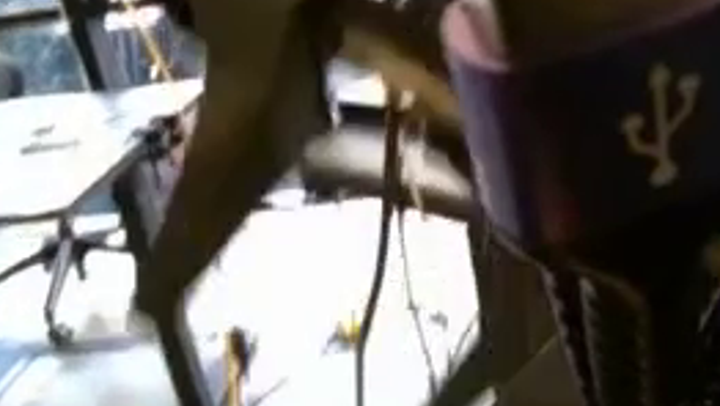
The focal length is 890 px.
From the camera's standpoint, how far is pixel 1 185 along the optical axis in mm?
1946

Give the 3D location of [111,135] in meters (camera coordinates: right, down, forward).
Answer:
(-0.533, -0.150, 2.126)

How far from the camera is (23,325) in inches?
123.30

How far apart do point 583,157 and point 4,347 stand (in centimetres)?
319.6

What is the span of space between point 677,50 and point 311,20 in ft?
0.671

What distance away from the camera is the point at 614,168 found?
0.062 meters

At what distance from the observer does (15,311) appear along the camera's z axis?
323.7cm

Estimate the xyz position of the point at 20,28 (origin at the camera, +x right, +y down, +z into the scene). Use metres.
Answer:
(-1.187, -0.630, 3.505)

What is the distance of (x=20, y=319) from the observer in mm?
3173

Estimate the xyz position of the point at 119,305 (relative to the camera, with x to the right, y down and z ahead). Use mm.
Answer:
(-755, 335, 3112)

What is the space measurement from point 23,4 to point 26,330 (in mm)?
1183

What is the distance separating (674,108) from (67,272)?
130.68 inches

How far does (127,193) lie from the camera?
84.99 inches

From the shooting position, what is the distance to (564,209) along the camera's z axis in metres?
0.063

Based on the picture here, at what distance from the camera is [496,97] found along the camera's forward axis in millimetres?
60

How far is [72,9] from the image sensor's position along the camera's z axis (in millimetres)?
3401

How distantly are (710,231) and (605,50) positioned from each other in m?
0.017

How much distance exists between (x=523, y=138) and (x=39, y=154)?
213.2 cm
